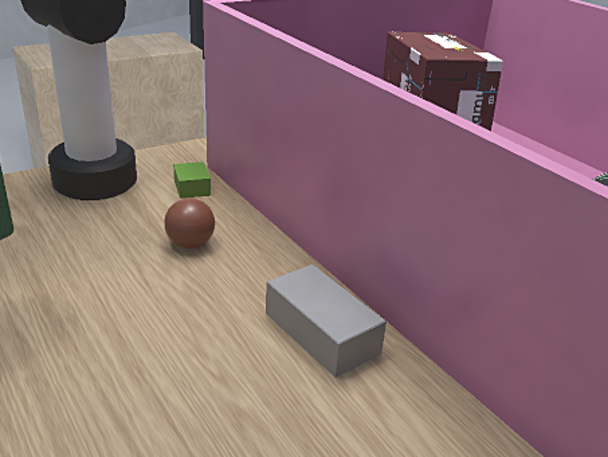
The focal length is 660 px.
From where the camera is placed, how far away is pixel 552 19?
0.754 m

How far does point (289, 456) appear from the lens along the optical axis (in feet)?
1.256

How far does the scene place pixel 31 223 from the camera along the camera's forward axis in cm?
58.8

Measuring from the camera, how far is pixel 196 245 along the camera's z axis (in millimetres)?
554

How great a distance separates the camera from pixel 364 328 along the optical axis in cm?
43.9

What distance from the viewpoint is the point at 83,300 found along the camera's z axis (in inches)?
19.63

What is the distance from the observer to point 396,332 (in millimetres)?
485

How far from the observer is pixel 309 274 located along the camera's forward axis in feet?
1.607

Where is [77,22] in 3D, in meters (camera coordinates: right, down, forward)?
(-0.186, -0.168, 0.546)

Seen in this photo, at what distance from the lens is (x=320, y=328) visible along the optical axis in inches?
17.26
